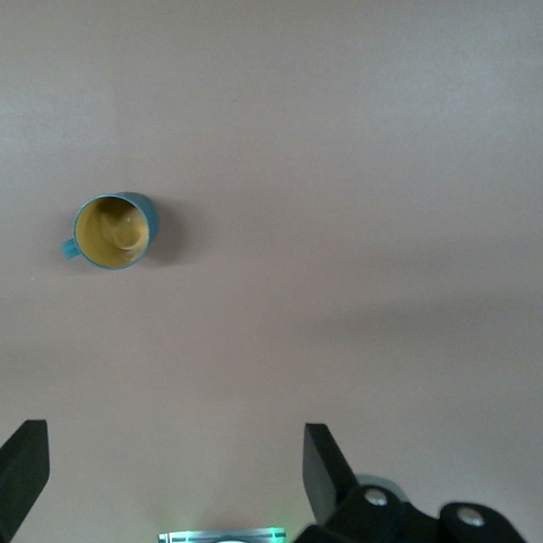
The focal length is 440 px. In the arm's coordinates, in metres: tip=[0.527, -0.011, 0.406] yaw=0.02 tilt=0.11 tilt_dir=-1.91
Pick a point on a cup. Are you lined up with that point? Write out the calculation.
Cup: at (113, 225)
Spot straight below the gripper: (209, 250)
Error right in the image ≈ -0.121 m
Error up in the image ≈ 0.033 m
Image right, in the arm's axes = (cos(yaw), sin(yaw)) = (cos(0.02), sin(0.02)) = (1.000, 0.020)
Image up, in the arm's axes = (-sin(yaw), cos(yaw)) = (-0.020, 1.000)
Move = error right × image right + error up × image up = -0.121 × (1.000, 0.020) + 0.033 × (-0.020, 1.000) = (-0.122, 0.031) m
Target = tip + move = (0.527, -0.011) + (-0.122, 0.031) = (0.405, 0.020) m
Distance to move = √((-0.122)² + 0.031²) = 0.126 m
Lined up (within 0.02 m)? 0.126 ≥ 0.02, so no
